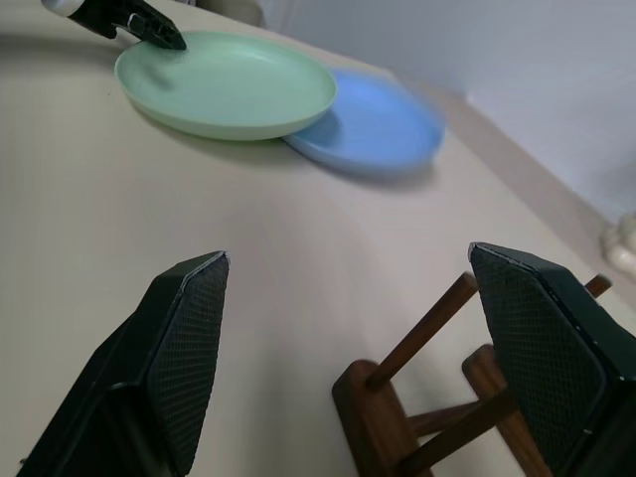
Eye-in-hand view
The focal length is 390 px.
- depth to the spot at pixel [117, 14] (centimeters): 33.4
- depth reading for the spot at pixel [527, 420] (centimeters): 7.7
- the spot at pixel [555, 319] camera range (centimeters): 6.7
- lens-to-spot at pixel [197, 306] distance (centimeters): 7.8
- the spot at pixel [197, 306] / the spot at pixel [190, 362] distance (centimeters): 1.1
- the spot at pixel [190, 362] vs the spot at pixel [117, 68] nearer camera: spot at pixel [190, 362]
